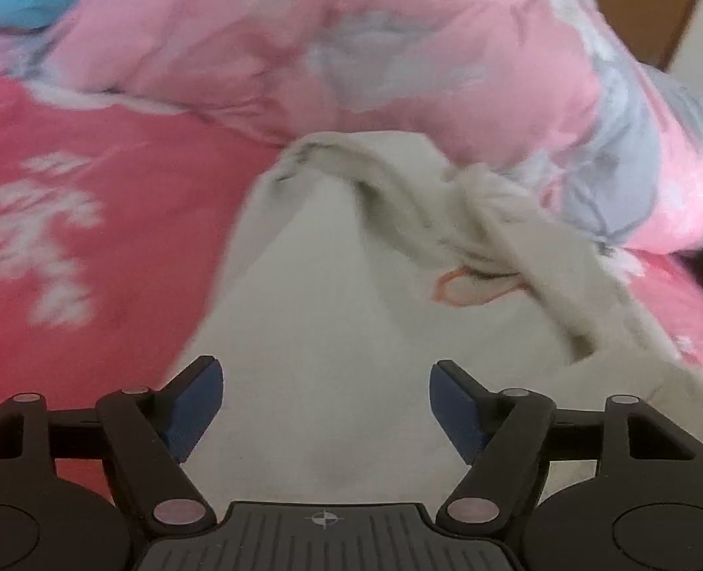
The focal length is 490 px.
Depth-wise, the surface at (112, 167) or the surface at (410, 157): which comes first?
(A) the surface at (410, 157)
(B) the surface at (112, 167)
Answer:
(B) the surface at (112, 167)
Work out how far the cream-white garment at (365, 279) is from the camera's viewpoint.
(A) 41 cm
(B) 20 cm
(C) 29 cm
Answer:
(C) 29 cm
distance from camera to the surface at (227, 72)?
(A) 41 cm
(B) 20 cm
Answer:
(A) 41 cm
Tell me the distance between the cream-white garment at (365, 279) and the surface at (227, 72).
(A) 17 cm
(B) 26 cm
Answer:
(B) 26 cm
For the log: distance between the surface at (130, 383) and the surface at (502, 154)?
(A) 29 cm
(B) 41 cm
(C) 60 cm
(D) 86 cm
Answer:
(B) 41 cm
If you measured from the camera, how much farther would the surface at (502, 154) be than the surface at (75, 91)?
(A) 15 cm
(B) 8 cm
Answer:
(B) 8 cm
